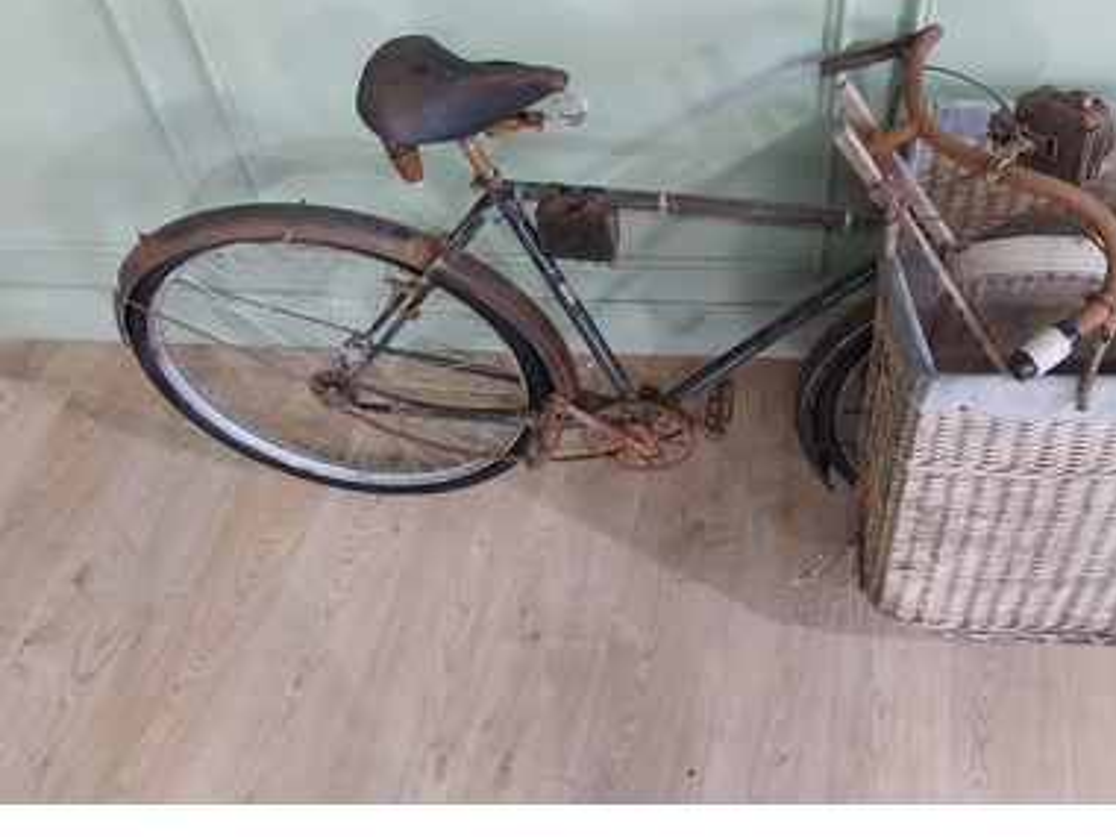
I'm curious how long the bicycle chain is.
0.55 m.

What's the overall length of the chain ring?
0.17 m.

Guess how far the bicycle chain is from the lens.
2.03 m.

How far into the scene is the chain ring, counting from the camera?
2.09 m.

